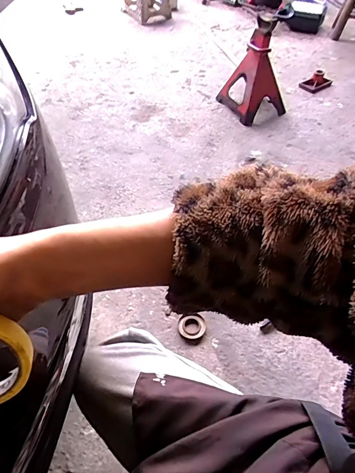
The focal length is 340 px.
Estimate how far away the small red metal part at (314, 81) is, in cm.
166.7
